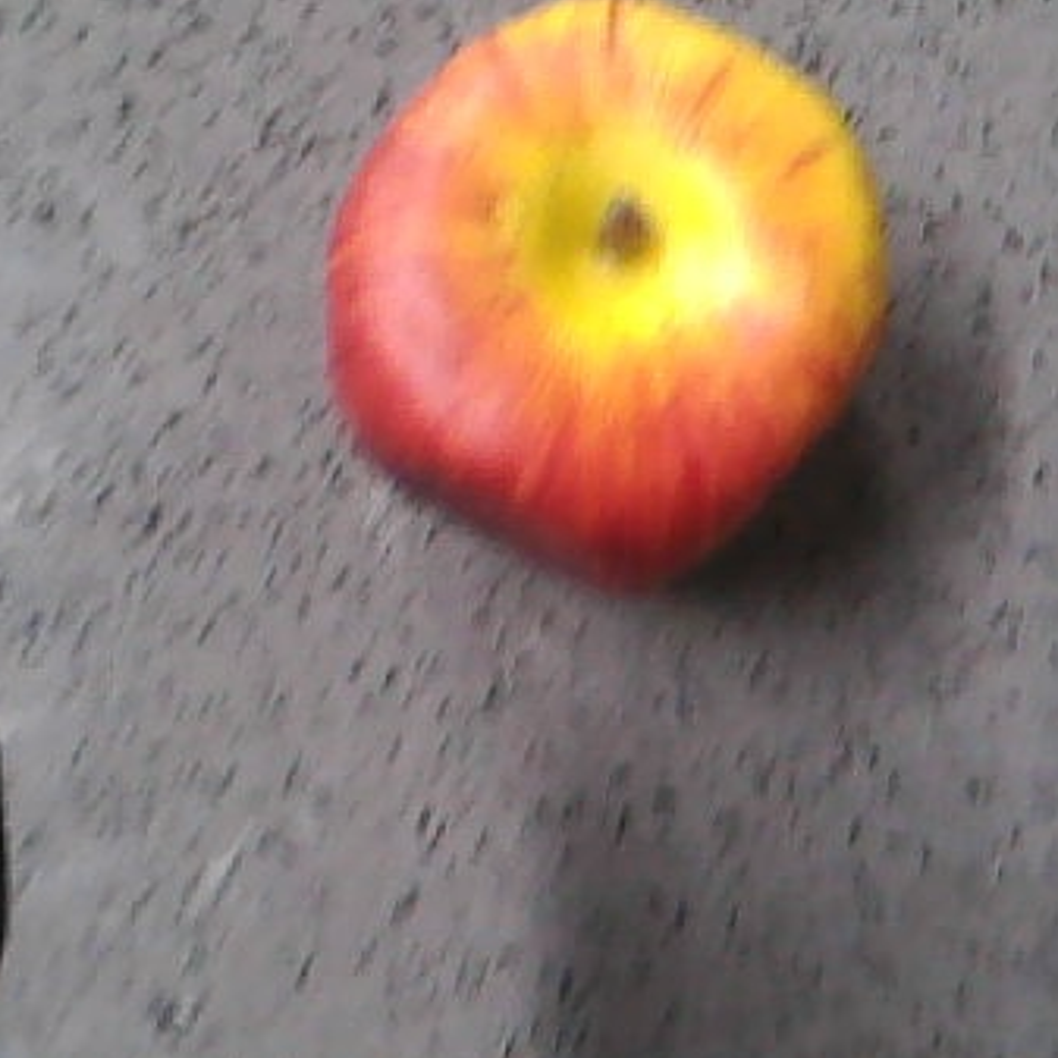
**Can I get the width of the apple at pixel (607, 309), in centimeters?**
In reality, the apple at pixel (607, 309) is 6.1cm wide.

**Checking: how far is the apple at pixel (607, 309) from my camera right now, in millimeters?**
The estimated depth of the apple at pixel (607, 309) from the camera is 171mm.

